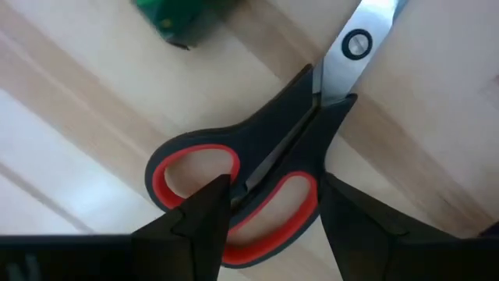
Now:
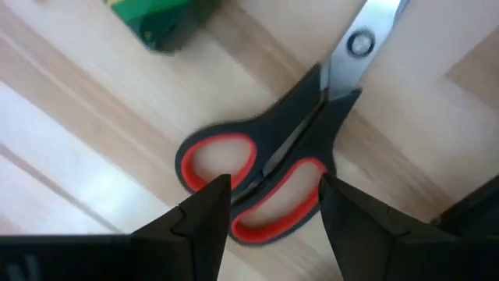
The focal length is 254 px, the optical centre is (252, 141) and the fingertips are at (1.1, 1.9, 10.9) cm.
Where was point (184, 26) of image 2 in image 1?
[204, 20]
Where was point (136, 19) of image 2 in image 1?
[152, 3]
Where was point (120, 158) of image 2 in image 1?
[117, 163]
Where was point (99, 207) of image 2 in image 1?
[85, 214]
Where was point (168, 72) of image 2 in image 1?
[180, 69]
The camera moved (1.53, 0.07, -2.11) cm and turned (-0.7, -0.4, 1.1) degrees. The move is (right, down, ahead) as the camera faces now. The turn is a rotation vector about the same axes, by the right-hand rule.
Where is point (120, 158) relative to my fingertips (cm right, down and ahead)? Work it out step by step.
In image 1: (117, 163)
Lens distortion: small
Without the rotation = (117, 163) rotated by (0.7, 0.4, -1.1) degrees = (120, 162)
Shift in y = 162 - 158 = 4 px, too small to triangulate
Depth by eye ~ 14.5 cm
Right of the camera = (x - centre x) * depth / focal length = (120 - 252) * 14.5 / 254 = -7.5 cm
Down from the camera = (y - centre y) * depth / focal length = (158 - 141) * 14.5 / 254 = 1.0 cm
From the fingertips = (right, down, depth) - fingertips = (-7.5, 1.0, 14.5) - (1.1, 1.9, 10.9) = (-8.6, -0.9, 3.6) cm
Between the fingers? no
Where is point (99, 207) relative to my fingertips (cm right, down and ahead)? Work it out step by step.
In image 1: (85, 214)
Lens distortion: too large to triangulate
Depth by eye ~ 16.0 cm
Right of the camera ~ -9.8 cm
Down from the camera ~ 4.2 cm
From the fingertips = (right, down, depth) - fingertips = (-9.8, 4.2, 16.0) - (1.1, 1.9, 10.9) = (-10.9, 2.3, 5.1) cm
Between the fingers? no
